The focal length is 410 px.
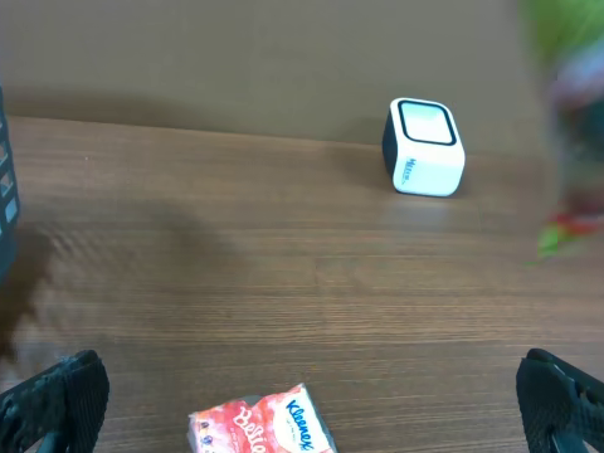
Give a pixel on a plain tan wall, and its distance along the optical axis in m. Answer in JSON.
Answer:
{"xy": [165, 50], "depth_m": 0.543}

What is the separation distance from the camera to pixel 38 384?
76mm

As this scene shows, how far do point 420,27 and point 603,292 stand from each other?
39.9 centimetres

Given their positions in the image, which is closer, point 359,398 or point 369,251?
point 359,398

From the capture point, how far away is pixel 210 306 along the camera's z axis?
328 mm

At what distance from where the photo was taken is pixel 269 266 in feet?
1.237

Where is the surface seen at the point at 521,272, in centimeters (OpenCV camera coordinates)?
(23.1, 4.8, 41.8)

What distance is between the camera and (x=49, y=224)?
38.8 centimetres

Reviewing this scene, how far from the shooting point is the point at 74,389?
8.5 cm

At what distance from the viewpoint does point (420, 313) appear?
1.148 ft

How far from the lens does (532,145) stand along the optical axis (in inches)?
26.64

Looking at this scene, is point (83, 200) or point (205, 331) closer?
point (205, 331)

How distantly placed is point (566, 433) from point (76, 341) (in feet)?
0.979

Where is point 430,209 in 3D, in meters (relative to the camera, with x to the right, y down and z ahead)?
(0.160, -0.021, 0.501)

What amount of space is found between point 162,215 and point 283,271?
0.469 feet

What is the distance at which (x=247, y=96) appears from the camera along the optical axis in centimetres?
58.7

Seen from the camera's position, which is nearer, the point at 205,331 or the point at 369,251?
the point at 205,331

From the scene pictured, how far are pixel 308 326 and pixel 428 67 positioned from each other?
442 millimetres
